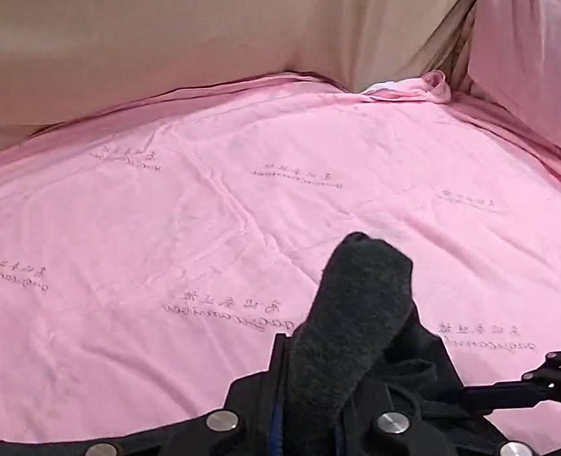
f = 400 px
**Question:** Where in the image do you see the pink sheet, and how far from the camera (in centimeters)?
**Answer:** [195, 235], 40cm

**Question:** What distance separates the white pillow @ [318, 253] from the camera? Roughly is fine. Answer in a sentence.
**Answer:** I don't see a white pillow.

